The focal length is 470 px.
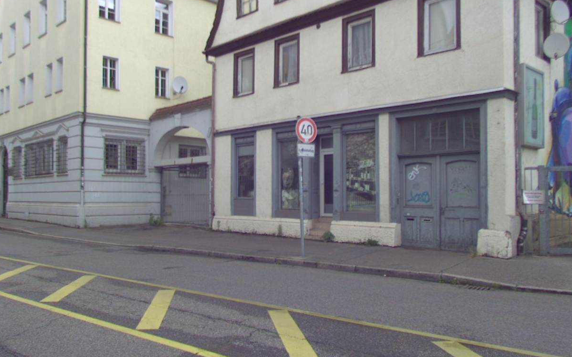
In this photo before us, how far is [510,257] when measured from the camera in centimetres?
1073

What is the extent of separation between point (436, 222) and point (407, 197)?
0.97m

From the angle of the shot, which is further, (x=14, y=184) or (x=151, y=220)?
(x=14, y=184)

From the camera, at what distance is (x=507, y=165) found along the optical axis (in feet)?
36.2

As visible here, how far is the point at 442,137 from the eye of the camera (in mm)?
15063

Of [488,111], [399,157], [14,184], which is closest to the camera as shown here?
[488,111]

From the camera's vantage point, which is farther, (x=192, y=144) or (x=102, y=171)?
(x=192, y=144)

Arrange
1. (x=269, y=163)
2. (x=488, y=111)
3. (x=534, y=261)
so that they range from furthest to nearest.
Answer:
(x=269, y=163) > (x=488, y=111) > (x=534, y=261)

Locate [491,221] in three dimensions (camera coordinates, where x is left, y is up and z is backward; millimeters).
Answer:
(-4574, -941, -11179)

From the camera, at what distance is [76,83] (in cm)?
1824

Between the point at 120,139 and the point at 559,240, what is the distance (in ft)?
52.3

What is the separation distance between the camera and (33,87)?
843 inches

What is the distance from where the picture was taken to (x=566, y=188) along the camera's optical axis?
13.8 meters

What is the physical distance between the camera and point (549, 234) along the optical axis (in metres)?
11.2

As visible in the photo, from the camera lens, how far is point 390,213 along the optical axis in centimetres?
1283

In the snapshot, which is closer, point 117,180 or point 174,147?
point 117,180

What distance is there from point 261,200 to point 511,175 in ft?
24.8

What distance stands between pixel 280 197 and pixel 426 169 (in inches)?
193

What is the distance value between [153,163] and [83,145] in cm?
314

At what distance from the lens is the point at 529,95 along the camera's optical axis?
38.3ft

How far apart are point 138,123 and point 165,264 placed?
460 inches

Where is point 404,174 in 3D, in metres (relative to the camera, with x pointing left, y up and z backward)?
(-3.06, 0.10, -12.84)

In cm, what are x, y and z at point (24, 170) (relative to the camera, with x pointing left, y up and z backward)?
(1295, 37, -2226)
